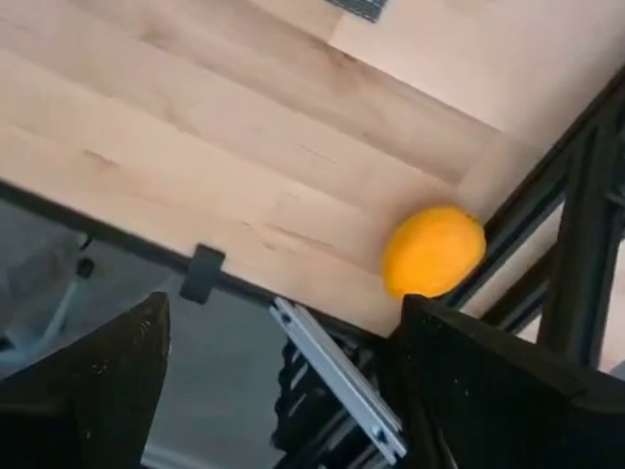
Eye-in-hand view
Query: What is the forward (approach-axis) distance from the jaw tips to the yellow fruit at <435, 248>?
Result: approx. 6.6 inches
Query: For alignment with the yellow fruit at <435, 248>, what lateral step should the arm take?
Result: 4.4 inches to the right
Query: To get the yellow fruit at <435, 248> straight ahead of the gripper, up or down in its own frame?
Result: down
